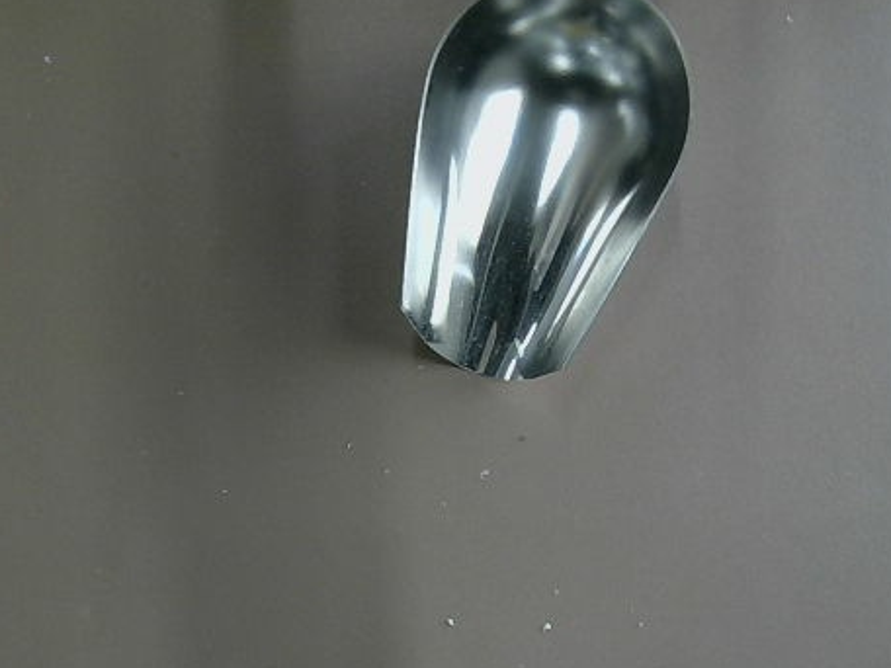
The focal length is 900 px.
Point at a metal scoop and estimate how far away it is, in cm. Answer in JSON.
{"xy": [557, 94], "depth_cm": 33.4}
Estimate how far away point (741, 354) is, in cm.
36.4
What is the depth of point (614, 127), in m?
0.334
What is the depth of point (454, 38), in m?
0.323
